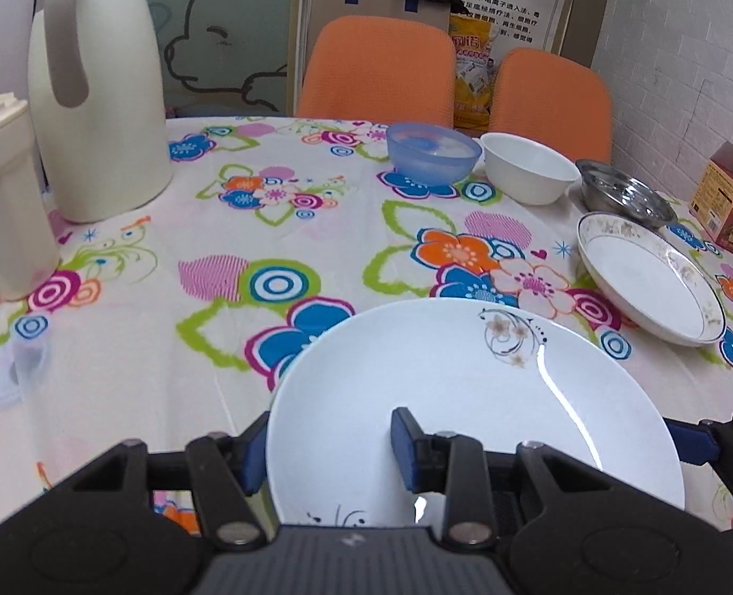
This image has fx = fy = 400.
**Where along the depth axis is the spot at column 553, row 179, counting from the camera? A rough figure will do. Tell me briefly.**
35 centimeters.

**Verify: the spot at column 444, row 334 has smaller depth from the camera than the spot at column 615, row 343. (yes/no)**
Yes.

**Is the spot at column 475, row 479 set back farther from the camera than the spot at column 356, row 503? (yes/no)**
No.

**How far away from the viewer does the spot at column 431, row 64 sit? A rough figure will do. Tell me briefly.**
81 centimeters from the camera.

**Quick one: depth of the spot at column 526, row 320? A rough figure will do. Tell me briefly.**
Maybe 20 centimeters.

